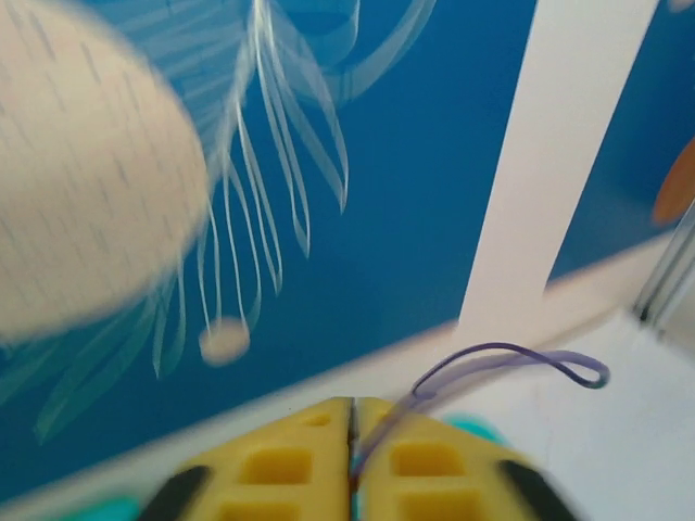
### The spot at pixel x=181, y=43 is how far from the camera? Roughly is fine.
19 centimeters

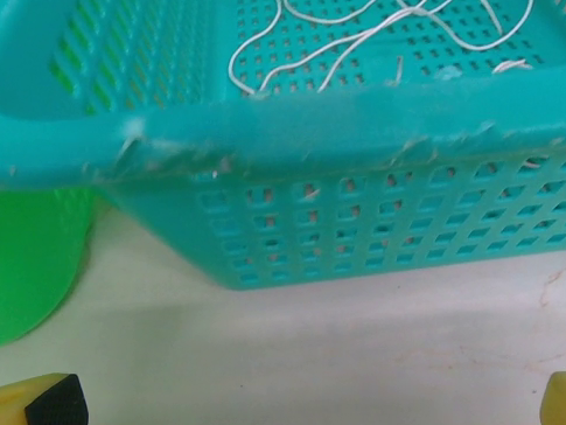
### The spot at pixel x=5, y=355 is how far from the camera? Roughly is fine.
17 centimeters

